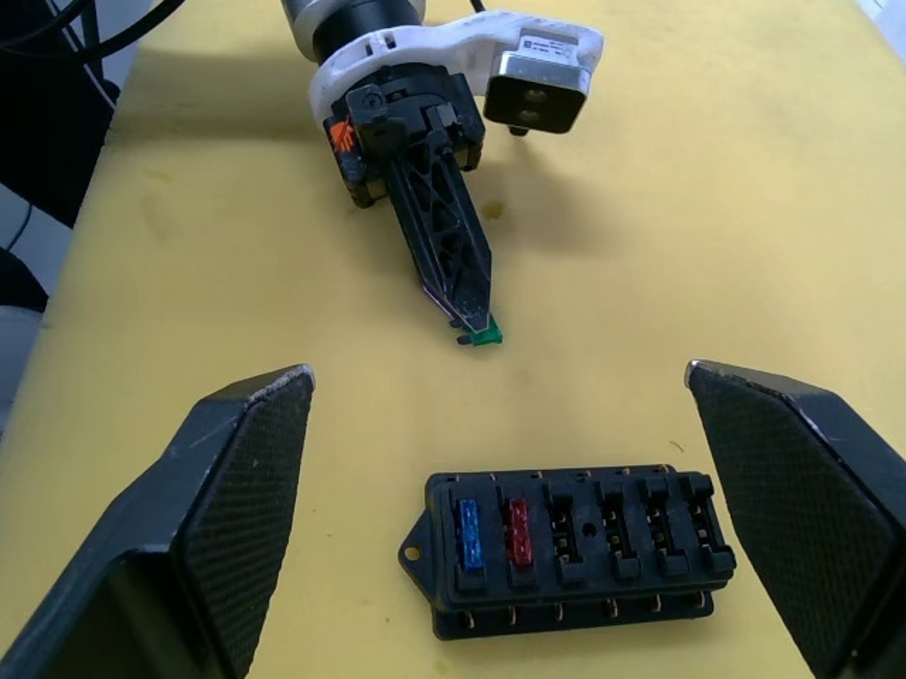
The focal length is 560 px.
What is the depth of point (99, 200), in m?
0.248
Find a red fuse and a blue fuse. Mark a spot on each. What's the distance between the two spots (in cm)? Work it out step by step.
Red fuse: at (517, 528), depth: about 17.1 cm
Blue fuse: at (470, 525), depth: about 17.1 cm
Difference across the image: about 1.5 cm
Depth difference = 17.1 - 17.1 = 0.0 cm
Total distance = sqrt(difference across the image^2 + depth difference^2) = sqrt(1.5^2 + 0.0^2) = 1.5 cm
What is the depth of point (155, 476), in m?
0.064
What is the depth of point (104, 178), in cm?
25.4
